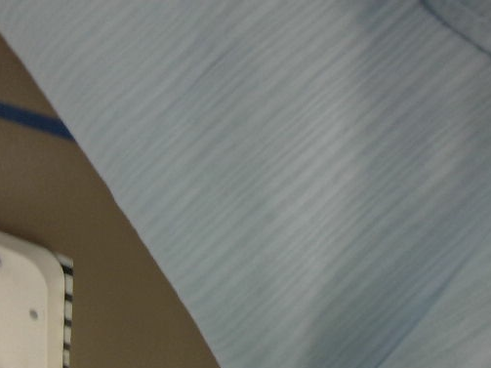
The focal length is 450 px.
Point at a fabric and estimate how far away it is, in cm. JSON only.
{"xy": [357, 197], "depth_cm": 17.5}
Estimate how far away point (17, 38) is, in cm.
21.0
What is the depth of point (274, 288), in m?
0.184
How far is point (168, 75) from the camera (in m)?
0.190
